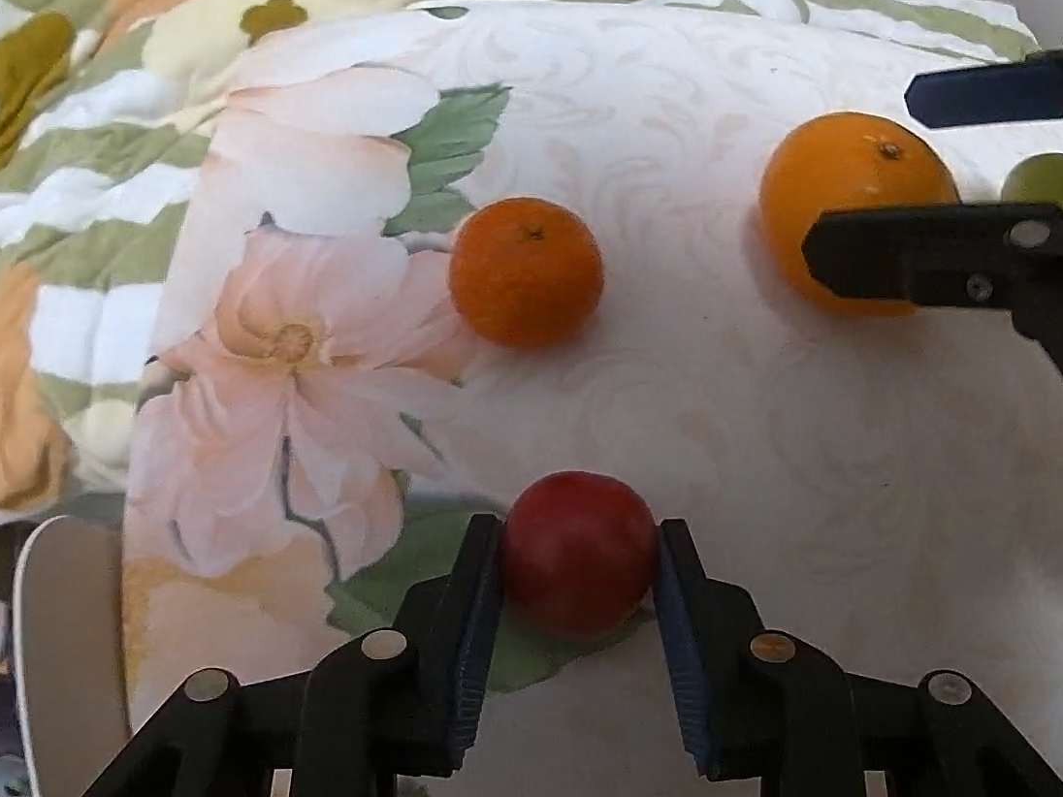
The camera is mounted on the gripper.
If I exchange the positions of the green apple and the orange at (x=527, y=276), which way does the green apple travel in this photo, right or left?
left
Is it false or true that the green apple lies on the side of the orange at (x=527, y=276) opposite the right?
false
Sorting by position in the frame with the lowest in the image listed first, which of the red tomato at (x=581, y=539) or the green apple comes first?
the red tomato
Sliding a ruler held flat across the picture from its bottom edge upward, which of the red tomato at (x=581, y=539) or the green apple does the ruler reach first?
the red tomato
